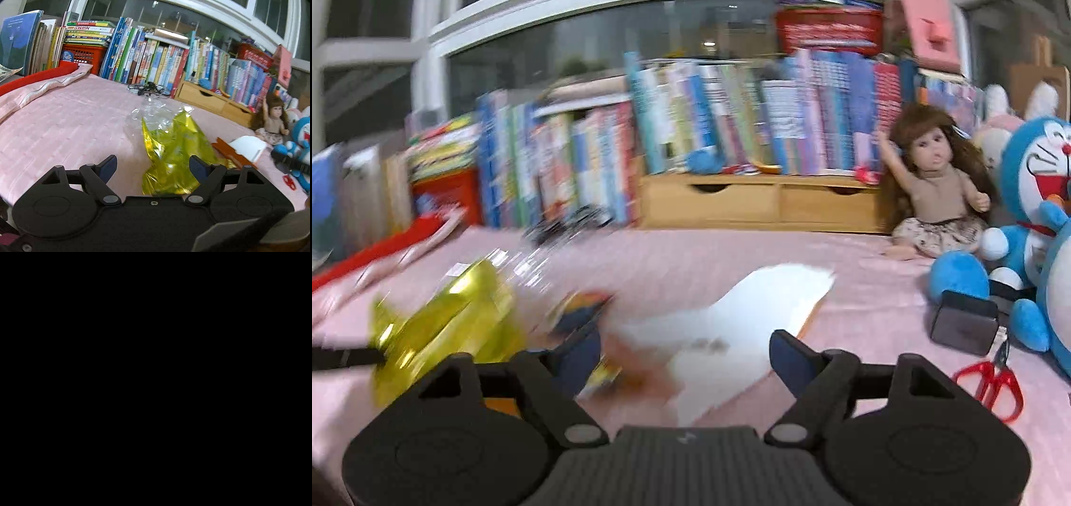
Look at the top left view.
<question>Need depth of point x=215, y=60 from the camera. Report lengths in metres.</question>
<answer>0.624 m.</answer>
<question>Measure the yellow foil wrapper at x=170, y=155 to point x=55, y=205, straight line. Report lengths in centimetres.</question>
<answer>16.3 cm.</answer>
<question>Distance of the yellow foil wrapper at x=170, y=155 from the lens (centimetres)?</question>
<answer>19.4 cm.</answer>
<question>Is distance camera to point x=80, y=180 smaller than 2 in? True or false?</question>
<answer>False.</answer>
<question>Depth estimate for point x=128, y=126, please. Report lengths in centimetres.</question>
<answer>31.9 cm.</answer>
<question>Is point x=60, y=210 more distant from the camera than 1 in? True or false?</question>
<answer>True.</answer>
